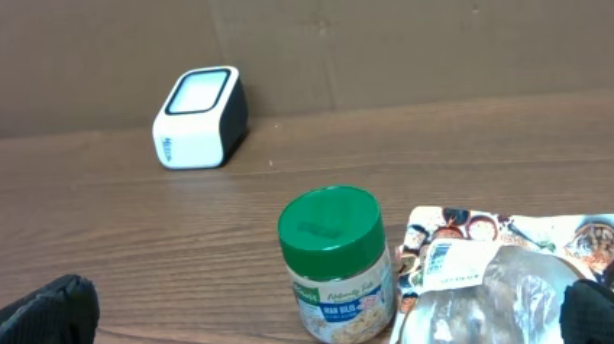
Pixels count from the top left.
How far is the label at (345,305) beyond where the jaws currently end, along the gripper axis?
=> 142 millimetres more.
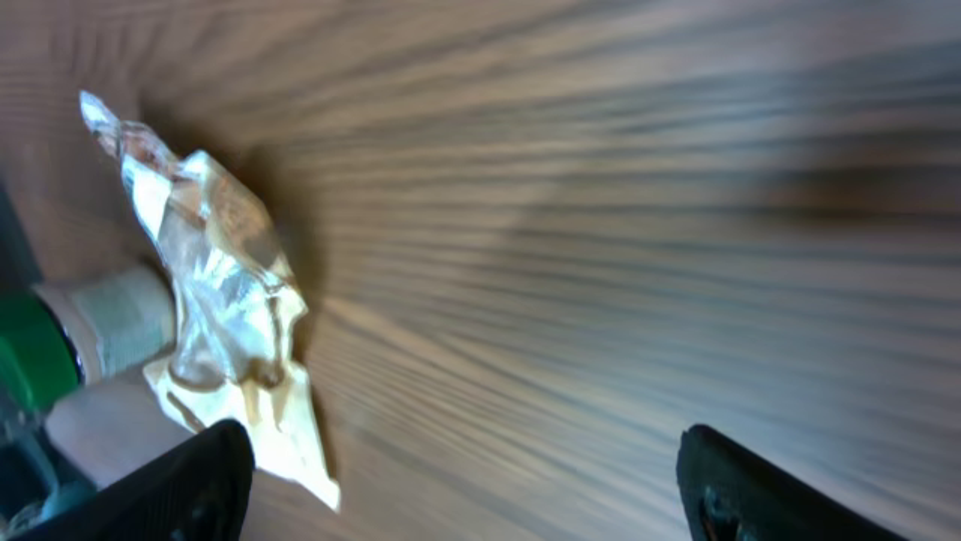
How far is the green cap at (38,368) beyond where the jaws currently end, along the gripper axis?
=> 141 millimetres more.
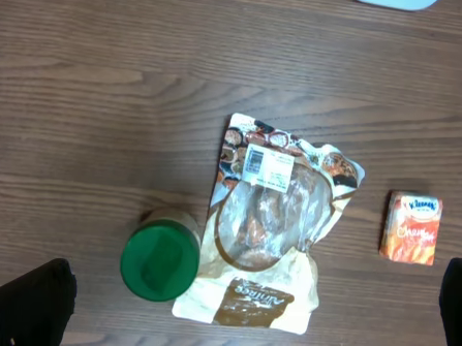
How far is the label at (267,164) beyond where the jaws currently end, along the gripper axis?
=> 233 millimetres more.
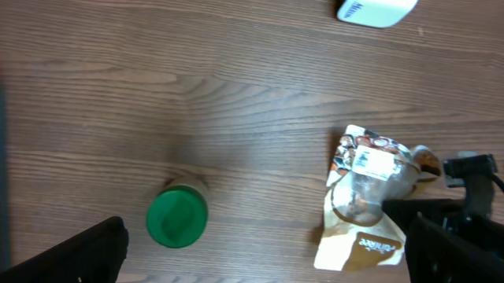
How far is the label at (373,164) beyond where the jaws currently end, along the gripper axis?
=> 243 millimetres more.
